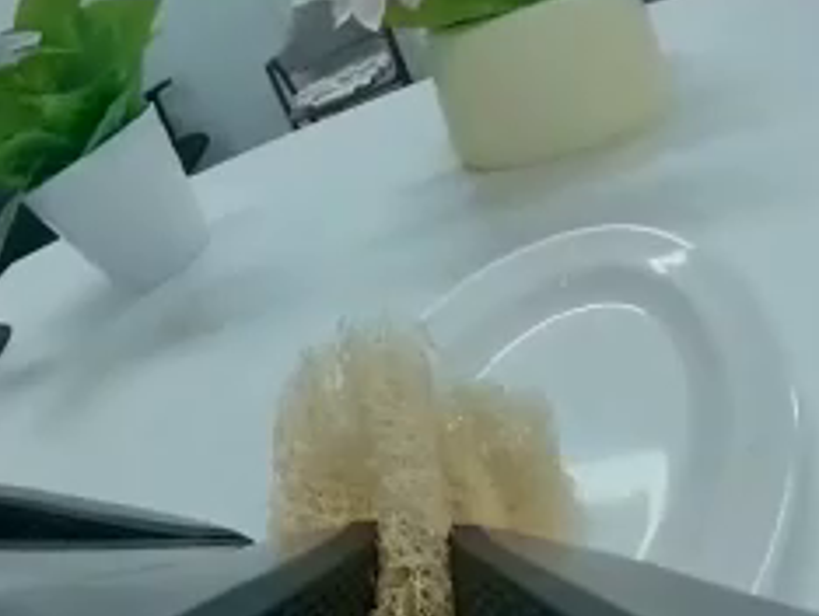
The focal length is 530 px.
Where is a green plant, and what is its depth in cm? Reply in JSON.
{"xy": [50, 110], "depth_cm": 24.6}
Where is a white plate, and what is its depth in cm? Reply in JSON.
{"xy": [663, 372], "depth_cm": 13.9}
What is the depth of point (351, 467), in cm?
11.6
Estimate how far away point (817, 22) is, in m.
0.276
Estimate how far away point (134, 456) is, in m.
0.203
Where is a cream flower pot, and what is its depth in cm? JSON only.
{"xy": [554, 78], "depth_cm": 23.5}
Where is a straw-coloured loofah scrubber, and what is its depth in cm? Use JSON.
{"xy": [376, 439], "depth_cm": 11.2}
